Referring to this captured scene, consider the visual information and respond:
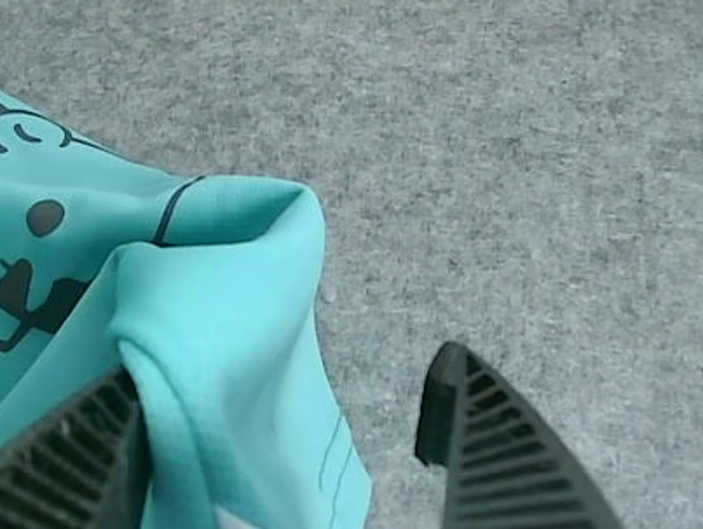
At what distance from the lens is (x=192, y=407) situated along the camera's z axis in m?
0.112

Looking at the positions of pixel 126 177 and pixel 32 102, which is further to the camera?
pixel 32 102

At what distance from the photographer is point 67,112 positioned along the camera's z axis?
0.269 meters

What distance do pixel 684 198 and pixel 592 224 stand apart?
0.117 ft

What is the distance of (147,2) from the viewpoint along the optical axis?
29.3 centimetres

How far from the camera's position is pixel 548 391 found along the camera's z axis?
9.94 inches

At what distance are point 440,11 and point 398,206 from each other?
0.292 feet

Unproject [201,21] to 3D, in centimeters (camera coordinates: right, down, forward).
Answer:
(-5.7, -9.2, 29.3)

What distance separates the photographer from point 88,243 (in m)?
0.194

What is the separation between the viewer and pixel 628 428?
0.251 m

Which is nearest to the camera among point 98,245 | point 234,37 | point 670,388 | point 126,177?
point 98,245

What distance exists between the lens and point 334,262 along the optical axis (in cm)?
26.0

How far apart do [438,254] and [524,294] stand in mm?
29

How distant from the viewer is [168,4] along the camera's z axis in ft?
0.964

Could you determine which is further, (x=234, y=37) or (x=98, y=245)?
(x=234, y=37)

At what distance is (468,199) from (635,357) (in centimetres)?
7.1

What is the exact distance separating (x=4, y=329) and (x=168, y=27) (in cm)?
14.2

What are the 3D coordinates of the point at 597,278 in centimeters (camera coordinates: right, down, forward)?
(7.9, 0.4, 27.1)

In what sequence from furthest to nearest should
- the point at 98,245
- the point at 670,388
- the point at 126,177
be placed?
1. the point at 670,388
2. the point at 126,177
3. the point at 98,245

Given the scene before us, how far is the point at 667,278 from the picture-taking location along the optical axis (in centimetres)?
27.4

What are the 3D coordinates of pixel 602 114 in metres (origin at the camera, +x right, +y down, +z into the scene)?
(0.090, -0.055, 0.299)

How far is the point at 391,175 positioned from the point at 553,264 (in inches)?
2.38

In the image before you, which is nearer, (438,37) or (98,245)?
(98,245)
